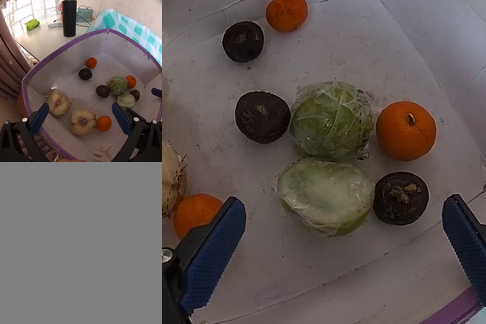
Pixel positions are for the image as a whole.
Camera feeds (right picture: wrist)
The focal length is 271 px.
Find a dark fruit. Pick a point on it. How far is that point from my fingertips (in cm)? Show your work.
Where the fingertips would meet: at (347, 202), depth ~ 12.9 cm
Dark fruit: at (401, 198), depth ~ 17.9 cm
Forward = object depth - fingertip depth = 17.9 - 12.9 = 5.0 cm
Right of the fingertips ~ 3.7 cm
Down from the fingertips ~ 1.2 cm
Total distance = sqrt(forward**2 + right**2 + down**2) = sqrt(5.0**2 + 3.7**2 + 1.2**2) = 6.3 cm
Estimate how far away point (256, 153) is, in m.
0.203
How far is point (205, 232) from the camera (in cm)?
8.2
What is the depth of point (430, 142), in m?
0.191
